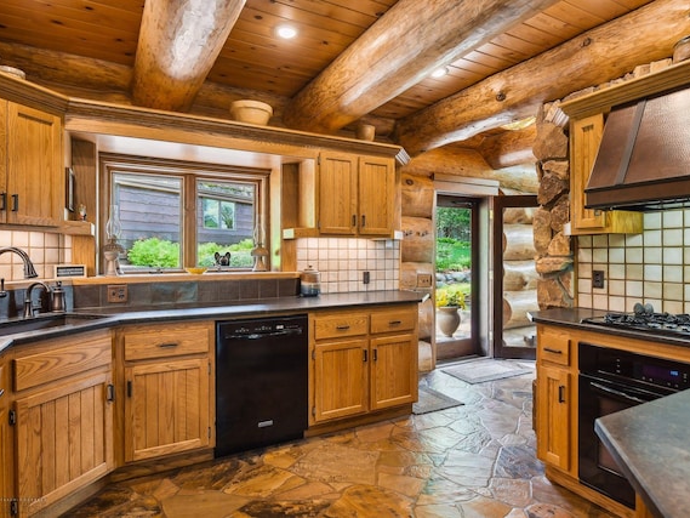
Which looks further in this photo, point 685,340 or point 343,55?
point 343,55

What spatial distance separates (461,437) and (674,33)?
280cm

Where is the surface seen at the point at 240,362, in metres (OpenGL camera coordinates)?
(-0.66, -0.66, -2.71)

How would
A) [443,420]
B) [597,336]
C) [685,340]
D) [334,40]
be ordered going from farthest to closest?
[443,420] > [334,40] > [597,336] > [685,340]

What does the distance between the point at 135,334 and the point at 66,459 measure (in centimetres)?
67

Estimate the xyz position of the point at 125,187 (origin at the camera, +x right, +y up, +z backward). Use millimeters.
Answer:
(-1670, 546, -3251)

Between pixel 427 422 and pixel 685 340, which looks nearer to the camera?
pixel 685 340

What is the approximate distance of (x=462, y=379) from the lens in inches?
169

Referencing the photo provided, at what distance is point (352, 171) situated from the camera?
3.53 meters

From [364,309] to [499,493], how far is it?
1.42 m

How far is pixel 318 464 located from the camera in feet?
8.66

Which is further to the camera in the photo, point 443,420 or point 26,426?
point 443,420

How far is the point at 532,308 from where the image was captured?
5.39 meters

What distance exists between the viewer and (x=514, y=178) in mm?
5355

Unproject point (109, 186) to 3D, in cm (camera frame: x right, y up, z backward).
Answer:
(-175, 54, -318)

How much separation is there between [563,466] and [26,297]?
313cm

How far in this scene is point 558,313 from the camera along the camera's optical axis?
2599 mm

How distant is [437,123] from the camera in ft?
12.6

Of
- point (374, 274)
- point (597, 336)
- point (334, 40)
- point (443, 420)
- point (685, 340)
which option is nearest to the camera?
point (685, 340)

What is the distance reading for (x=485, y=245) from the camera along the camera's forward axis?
521cm

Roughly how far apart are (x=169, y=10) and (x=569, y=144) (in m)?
2.55

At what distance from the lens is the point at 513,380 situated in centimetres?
425

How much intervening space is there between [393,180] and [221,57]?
166 cm
